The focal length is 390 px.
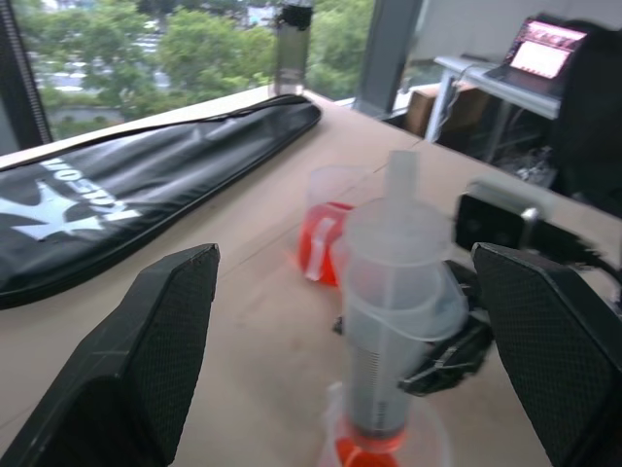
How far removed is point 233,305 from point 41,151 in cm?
38.0

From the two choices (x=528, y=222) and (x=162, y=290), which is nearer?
(x=162, y=290)

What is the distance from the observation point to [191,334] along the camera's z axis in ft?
0.26

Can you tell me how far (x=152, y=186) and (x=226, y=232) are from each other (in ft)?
0.38

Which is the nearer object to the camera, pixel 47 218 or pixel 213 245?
pixel 213 245

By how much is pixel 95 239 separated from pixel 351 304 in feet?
1.03

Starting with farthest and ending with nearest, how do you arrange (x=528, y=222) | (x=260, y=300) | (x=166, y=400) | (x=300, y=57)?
(x=300, y=57) → (x=260, y=300) → (x=528, y=222) → (x=166, y=400)

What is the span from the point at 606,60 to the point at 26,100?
1.38 meters

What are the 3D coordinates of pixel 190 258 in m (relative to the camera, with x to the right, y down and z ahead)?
(-0.027, 0.005, 0.084)

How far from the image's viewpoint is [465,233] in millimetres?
260

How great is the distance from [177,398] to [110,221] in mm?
380

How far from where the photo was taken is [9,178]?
44.2 cm

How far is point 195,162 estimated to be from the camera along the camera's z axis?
0.50 meters

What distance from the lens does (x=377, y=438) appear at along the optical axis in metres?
0.20

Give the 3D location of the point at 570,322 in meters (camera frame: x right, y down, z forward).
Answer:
(0.044, 0.015, 0.065)

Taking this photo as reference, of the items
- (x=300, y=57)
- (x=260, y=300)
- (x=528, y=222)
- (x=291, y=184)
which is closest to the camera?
(x=528, y=222)

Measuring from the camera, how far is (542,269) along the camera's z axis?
0.246 ft

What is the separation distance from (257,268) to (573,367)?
34.7cm

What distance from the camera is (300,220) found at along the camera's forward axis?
47.5 centimetres

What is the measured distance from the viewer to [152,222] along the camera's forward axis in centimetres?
40.5

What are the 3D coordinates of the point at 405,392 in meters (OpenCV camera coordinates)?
(0.041, 0.070, 0.171)

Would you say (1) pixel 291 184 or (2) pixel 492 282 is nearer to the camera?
(2) pixel 492 282

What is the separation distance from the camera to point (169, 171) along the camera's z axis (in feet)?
1.57
